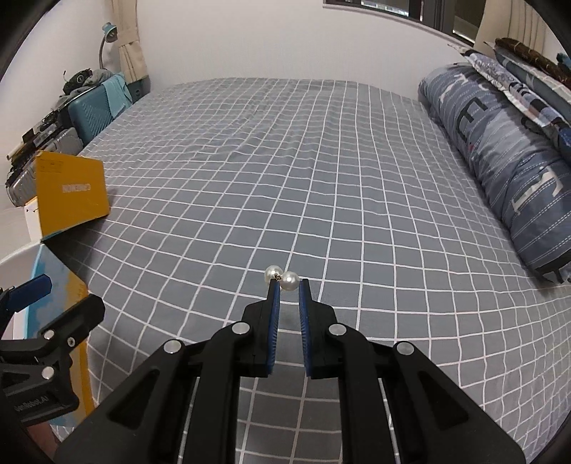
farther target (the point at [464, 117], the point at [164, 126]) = point at [164, 126]
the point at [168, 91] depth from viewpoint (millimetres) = 810
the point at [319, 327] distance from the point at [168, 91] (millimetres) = 1221
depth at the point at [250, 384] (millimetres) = 184
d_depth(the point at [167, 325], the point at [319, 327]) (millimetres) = 140
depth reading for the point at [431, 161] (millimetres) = 508
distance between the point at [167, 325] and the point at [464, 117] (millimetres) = 841
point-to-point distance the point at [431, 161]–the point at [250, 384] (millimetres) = 652
